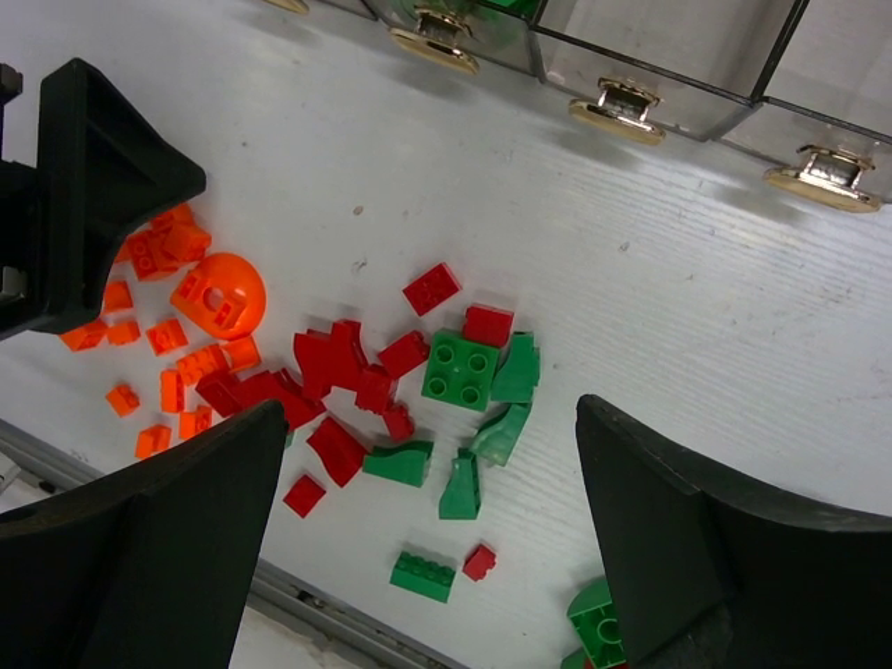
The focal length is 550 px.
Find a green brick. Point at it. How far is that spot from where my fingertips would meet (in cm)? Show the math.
Where the fingertips would meet: pixel (429, 409), depth ~ 14.9 cm
Green brick: pixel (460, 365), depth ~ 25.7 cm
Ahead = object depth - fingertip depth = 25.7 - 14.9 = 10.8 cm
Right of the fingertips ~ 1.1 cm
Down from the fingertips ~ -0.7 cm
Straight-line distance = sqrt(ahead**2 + right**2 + down**2) = sqrt(10.8**2 + 1.1**2 + (-0.7)**2) = 10.9 cm
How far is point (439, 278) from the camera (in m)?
0.263
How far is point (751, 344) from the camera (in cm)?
24.7
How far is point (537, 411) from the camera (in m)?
0.272
